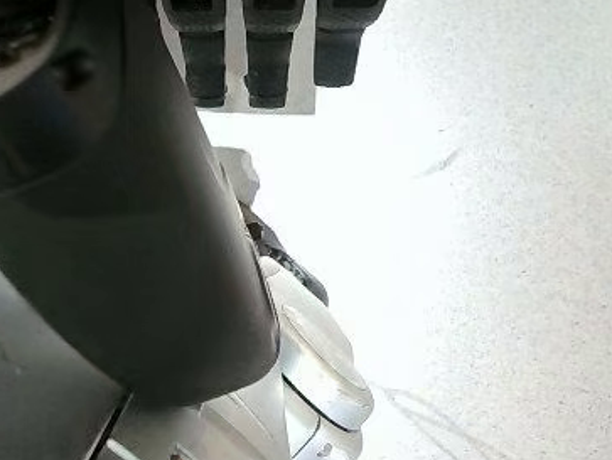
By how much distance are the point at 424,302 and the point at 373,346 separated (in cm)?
9.6

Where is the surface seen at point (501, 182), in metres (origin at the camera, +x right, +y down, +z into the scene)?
(0.278, -0.071, 0.797)

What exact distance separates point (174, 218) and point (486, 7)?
0.86 metres

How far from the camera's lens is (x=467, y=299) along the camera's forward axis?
788mm

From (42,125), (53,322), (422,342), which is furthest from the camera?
(422,342)

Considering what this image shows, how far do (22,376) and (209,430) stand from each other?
60mm

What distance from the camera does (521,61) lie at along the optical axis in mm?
808

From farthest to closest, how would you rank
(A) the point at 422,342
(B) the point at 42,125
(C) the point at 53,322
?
(A) the point at 422,342, (C) the point at 53,322, (B) the point at 42,125

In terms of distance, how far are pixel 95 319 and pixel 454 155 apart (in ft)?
2.52

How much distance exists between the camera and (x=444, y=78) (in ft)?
2.62

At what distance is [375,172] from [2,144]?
0.75 metres

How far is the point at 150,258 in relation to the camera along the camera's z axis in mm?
73

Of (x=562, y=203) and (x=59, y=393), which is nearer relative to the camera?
(x=59, y=393)

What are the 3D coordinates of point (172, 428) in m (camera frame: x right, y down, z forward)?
(-0.029, 0.043, 0.110)

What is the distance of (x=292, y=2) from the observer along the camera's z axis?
0.13 metres

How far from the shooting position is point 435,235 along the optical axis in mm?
786

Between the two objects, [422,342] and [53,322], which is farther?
[422,342]

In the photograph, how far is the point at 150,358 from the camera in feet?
0.30

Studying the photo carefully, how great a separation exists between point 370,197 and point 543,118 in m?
0.28

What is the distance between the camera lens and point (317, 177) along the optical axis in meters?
0.77

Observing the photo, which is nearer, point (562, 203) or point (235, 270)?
point (235, 270)

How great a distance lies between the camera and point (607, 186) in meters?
0.81

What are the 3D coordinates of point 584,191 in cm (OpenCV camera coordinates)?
(39.0, -5.9, 80.6)
